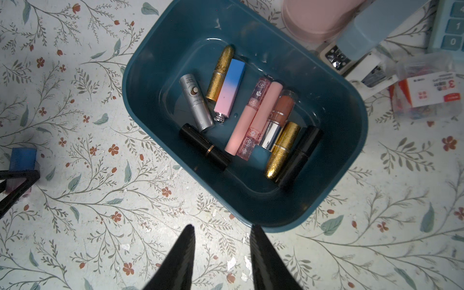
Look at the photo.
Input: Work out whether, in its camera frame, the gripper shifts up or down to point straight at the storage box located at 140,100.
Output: up
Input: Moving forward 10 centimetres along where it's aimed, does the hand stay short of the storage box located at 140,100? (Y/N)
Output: Y
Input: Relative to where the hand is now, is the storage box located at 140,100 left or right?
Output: left
